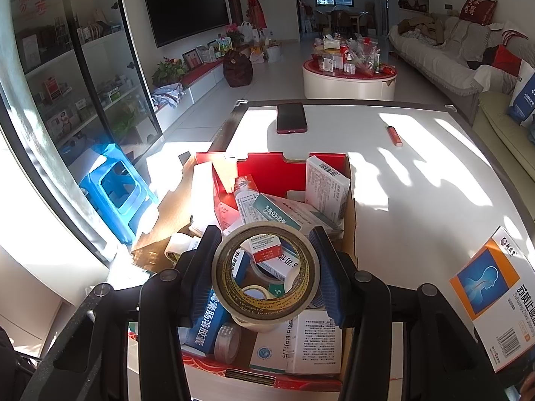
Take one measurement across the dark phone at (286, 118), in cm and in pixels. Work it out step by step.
Real size ≈ 7.8 cm
Edge pixels: (276, 119), (305, 117)
Size in the image = √((305 − 276)² + (119 − 117)²) = 29 px
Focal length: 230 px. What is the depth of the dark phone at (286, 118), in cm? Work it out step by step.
Distance = focal length × real size ÷ size in the image = 230 × 7.8 ÷ 29 = 61.9 cm
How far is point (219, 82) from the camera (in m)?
2.687
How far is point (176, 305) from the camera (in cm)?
6.4
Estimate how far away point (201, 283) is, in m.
0.078
